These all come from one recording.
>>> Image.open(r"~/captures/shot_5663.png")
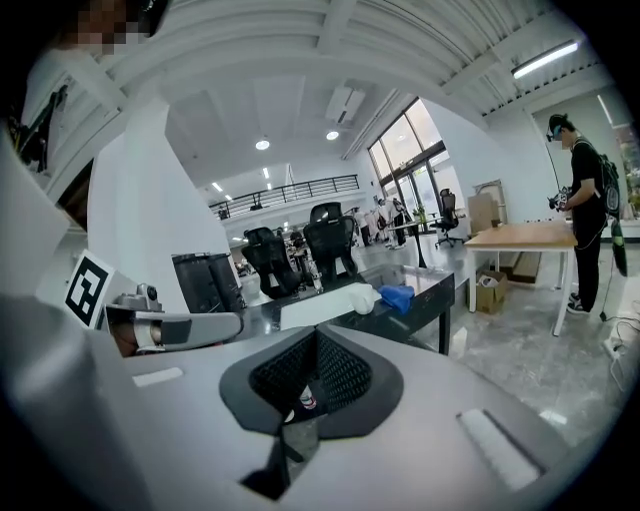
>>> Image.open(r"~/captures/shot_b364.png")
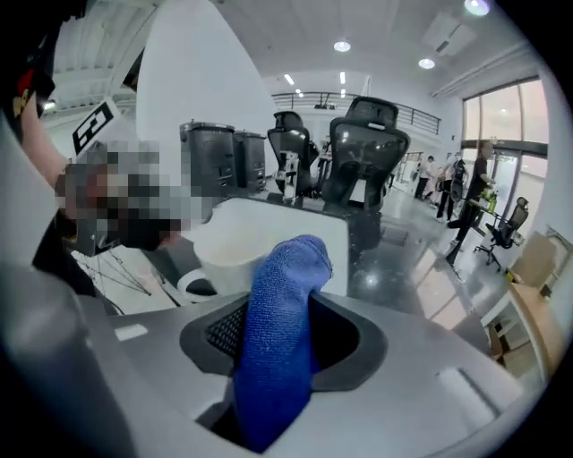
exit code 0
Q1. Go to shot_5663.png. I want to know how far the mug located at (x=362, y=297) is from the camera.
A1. I'd estimate 0.44 metres.

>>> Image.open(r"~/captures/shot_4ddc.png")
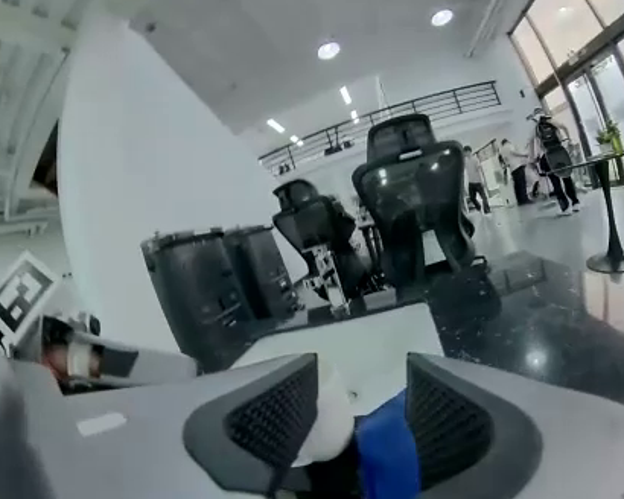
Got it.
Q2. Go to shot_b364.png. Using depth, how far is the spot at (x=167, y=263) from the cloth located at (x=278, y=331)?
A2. I get 0.22 metres.

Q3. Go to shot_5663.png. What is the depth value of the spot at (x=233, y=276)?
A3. It's about 2.13 metres away.

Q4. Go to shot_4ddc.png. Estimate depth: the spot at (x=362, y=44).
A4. The depth is 4.13 metres.

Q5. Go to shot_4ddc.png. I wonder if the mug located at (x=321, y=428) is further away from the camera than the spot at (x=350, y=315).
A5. no

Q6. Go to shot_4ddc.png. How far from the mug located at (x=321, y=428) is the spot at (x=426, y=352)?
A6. Close to 0.21 metres.

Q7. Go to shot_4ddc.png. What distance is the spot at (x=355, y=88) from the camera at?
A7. Somewhere near 5.00 metres.

